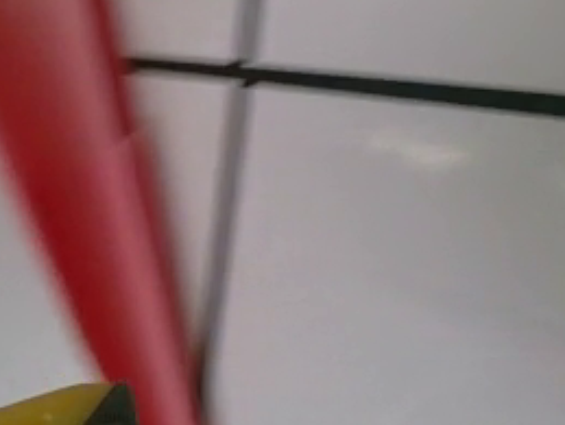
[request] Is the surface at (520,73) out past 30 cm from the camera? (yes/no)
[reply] no
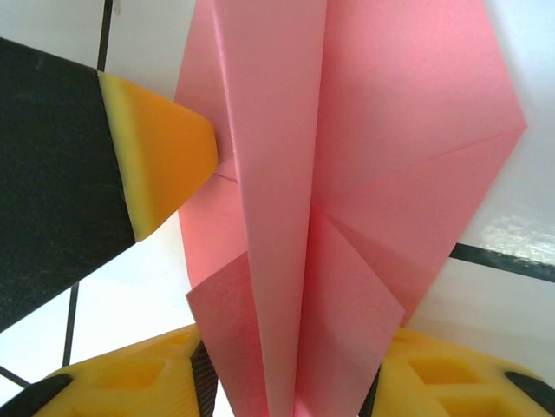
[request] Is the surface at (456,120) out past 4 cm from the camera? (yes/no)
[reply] yes
